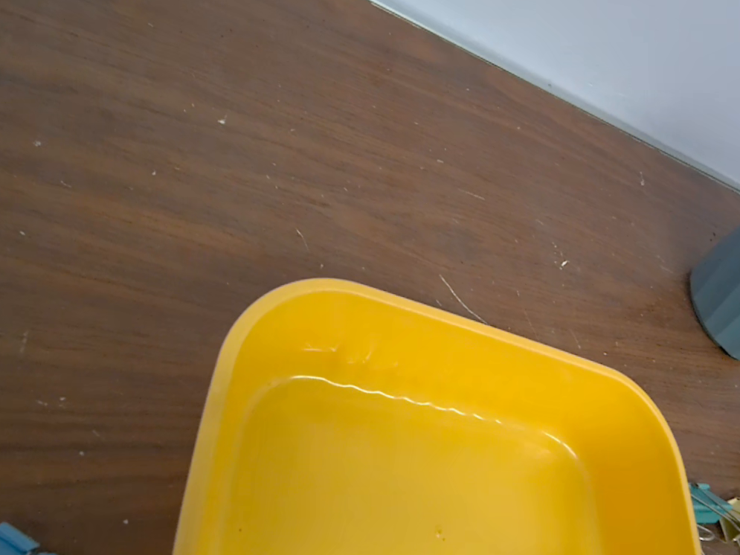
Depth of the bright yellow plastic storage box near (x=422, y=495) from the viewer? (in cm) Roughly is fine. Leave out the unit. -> 25
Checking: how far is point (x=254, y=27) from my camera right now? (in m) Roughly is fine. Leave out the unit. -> 0.38
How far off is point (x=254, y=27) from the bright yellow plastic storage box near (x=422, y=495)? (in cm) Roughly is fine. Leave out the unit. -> 31
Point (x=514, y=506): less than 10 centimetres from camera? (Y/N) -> N
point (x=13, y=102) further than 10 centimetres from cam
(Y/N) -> Y
